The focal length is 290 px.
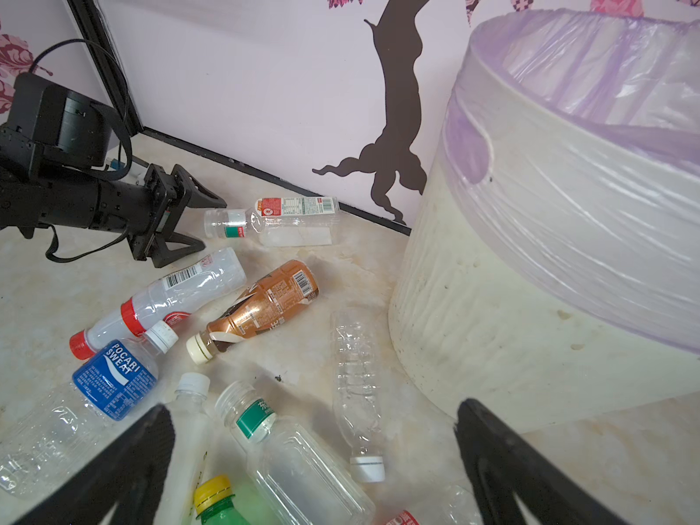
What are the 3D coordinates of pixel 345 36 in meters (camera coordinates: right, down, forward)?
(-0.008, -0.293, 0.397)

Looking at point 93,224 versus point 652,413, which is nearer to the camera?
point 93,224

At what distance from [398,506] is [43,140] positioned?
0.45 m

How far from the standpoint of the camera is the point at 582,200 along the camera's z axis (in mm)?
144

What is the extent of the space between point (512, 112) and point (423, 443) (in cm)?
30.5

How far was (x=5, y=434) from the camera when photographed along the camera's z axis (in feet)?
0.87

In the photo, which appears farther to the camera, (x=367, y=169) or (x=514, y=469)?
(x=367, y=169)

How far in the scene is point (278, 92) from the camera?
0.48 metres

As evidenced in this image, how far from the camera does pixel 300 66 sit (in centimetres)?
43.9

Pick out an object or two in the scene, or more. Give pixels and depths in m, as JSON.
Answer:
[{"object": "cream bin", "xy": [543, 295], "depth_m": 0.183}]

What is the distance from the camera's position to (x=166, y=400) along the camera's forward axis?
1.016ft

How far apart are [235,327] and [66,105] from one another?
25.3 cm

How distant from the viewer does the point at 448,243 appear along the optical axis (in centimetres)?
22.9

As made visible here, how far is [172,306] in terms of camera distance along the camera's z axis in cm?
32.5

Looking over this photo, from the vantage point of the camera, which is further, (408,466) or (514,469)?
(408,466)

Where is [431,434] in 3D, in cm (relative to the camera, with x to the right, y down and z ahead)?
(8.4, 17.2, 33.8)

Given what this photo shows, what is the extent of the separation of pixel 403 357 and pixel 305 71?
413 mm

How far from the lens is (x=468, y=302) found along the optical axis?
0.23 meters
